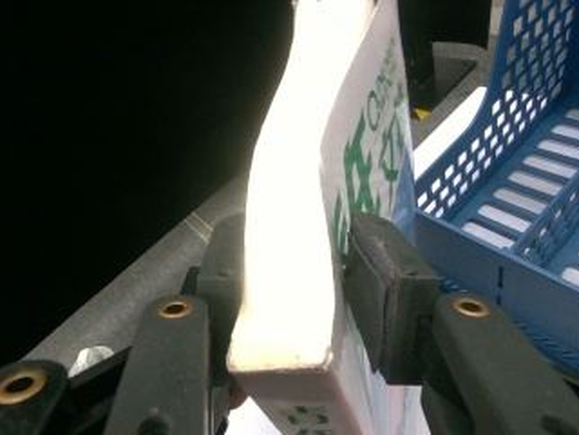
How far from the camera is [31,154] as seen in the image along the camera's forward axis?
3.001 feet

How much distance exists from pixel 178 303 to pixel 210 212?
1.393 m

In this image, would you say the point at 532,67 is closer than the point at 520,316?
No

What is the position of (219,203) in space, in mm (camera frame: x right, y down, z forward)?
(-260, -50, 1449)

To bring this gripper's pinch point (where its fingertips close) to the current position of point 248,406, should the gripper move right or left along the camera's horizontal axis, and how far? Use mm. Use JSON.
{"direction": "left", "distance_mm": 36}

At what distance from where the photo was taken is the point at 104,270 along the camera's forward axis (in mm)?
1237

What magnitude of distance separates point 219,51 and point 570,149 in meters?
0.978

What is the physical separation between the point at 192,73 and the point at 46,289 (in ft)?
2.527

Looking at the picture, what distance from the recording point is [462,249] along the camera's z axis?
0.865 ft

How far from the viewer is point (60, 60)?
2.821 feet

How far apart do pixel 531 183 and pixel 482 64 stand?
54.27 inches

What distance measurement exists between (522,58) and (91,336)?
1.334 metres

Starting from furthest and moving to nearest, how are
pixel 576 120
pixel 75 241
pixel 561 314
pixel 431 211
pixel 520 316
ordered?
pixel 75 241, pixel 576 120, pixel 431 211, pixel 520 316, pixel 561 314

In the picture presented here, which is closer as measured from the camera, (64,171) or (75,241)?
(64,171)

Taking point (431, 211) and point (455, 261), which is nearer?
point (455, 261)

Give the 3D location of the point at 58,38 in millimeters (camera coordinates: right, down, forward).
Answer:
(-512, -396, 838)

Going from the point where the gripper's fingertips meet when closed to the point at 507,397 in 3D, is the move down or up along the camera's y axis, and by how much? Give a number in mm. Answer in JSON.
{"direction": "down", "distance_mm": 17}

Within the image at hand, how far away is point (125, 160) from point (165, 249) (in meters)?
0.410

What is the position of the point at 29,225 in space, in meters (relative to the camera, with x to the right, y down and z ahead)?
(-0.691, 0.022, 1.000)

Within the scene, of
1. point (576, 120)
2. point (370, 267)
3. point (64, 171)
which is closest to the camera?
point (370, 267)

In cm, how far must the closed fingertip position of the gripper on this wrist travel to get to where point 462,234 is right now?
17.5

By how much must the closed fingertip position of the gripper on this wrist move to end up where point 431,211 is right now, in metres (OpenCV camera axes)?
(0.117, -0.012, 0.225)

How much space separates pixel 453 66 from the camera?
5.153ft

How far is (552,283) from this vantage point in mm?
220

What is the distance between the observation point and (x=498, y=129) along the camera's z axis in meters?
0.351

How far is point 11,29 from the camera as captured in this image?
2.557ft

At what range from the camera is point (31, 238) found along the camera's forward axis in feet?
3.345
